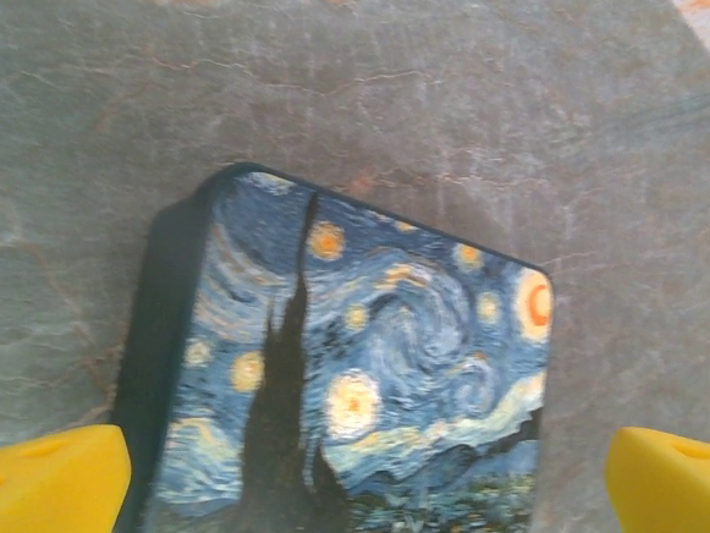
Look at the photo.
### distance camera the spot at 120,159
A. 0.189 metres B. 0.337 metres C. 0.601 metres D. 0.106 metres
A.

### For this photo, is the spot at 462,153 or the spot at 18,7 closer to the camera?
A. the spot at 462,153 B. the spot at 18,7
B.

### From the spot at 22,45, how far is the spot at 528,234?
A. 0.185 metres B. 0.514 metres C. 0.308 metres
C.

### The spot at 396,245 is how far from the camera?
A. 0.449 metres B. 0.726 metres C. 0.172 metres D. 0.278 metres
C.

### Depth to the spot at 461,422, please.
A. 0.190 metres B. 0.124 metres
A.

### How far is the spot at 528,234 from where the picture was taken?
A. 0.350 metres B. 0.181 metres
A.

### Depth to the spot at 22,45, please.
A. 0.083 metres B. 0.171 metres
B.

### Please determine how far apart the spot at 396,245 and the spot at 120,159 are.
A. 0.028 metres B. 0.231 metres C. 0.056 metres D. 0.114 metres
D.

